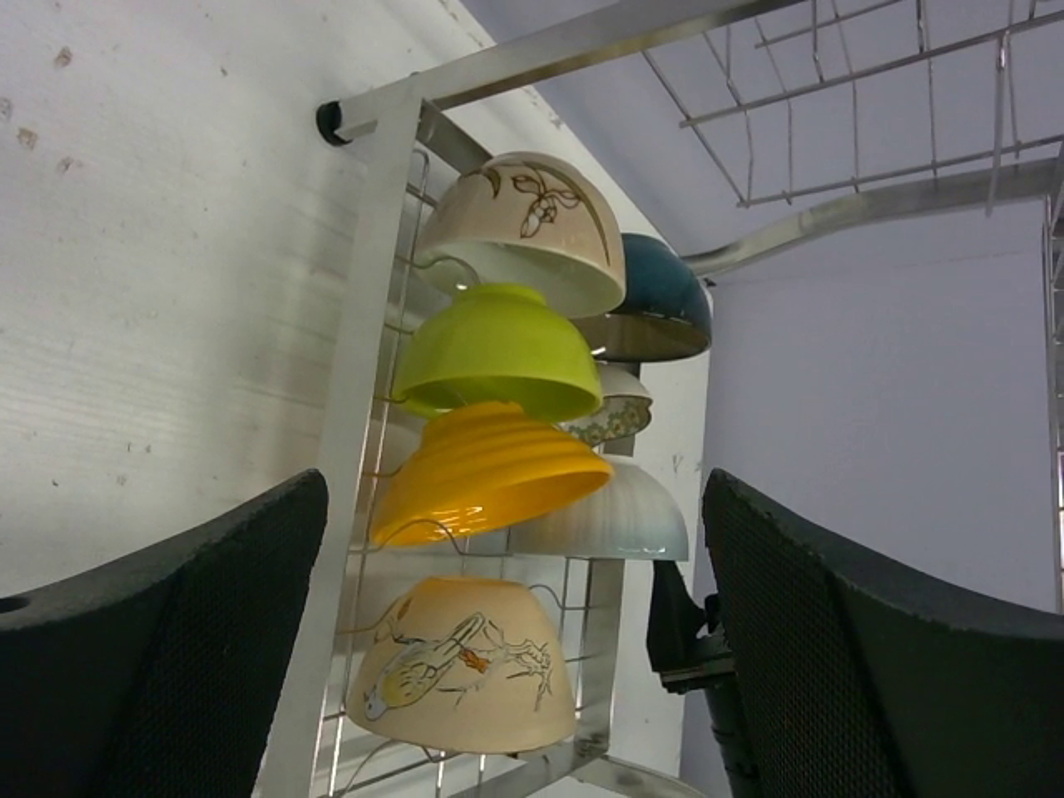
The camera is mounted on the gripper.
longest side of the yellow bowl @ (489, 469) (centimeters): 9.6
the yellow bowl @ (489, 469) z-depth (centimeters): 28.2
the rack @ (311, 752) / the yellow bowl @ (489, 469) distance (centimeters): 13.1
